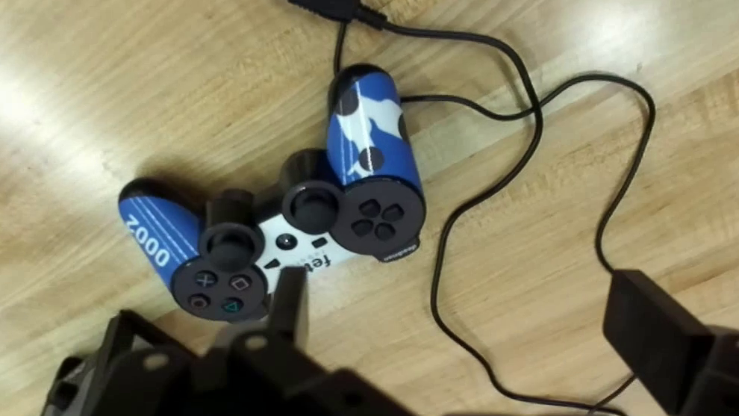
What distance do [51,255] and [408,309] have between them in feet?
0.697

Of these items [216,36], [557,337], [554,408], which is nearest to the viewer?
[216,36]

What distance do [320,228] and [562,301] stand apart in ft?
0.608

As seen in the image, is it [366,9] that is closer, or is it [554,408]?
[366,9]

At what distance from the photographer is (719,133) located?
0.300m

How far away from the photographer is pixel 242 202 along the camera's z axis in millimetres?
261

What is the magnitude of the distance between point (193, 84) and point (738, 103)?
280 mm

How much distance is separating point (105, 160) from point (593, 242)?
0.279 m

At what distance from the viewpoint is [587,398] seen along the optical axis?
39.0cm

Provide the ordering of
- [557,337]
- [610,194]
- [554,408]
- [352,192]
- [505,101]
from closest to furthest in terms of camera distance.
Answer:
[352,192] < [505,101] < [610,194] < [557,337] < [554,408]

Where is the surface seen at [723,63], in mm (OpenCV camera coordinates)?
(178, -73, 282)

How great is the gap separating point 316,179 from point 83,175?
13.8 cm

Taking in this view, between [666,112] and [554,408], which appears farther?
[554,408]

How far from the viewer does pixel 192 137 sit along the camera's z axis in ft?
0.929

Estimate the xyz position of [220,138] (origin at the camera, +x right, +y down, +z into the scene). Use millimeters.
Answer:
(-77, -36, 285)

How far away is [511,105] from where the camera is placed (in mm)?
286

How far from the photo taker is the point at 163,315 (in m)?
0.333

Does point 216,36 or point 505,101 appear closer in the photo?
point 216,36

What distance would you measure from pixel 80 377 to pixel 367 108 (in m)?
0.218

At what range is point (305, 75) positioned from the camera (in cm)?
27.2

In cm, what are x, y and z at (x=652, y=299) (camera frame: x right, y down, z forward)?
(7.1, 2.3, 13.8)

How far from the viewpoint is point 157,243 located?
0.256 meters

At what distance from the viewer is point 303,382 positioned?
0.310 ft
